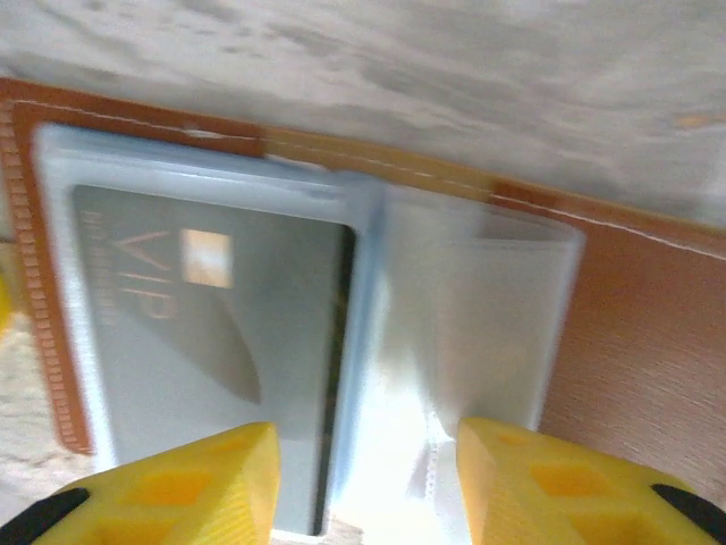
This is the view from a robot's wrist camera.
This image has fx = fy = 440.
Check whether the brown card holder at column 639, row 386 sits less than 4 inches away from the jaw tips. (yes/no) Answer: yes
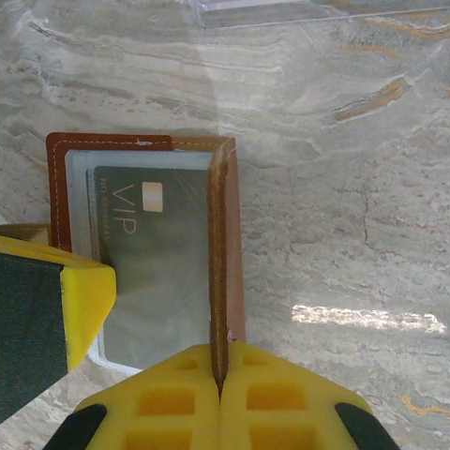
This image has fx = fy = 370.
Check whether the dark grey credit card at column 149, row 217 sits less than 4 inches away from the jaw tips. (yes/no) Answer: yes
